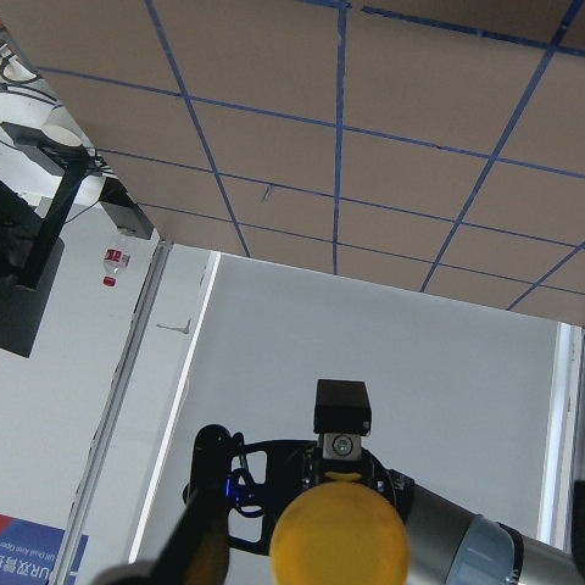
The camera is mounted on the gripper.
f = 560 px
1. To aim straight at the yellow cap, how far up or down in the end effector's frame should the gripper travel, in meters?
Down 0.064 m.
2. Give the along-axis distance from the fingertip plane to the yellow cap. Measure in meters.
0.096 m.
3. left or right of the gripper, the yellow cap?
Left.
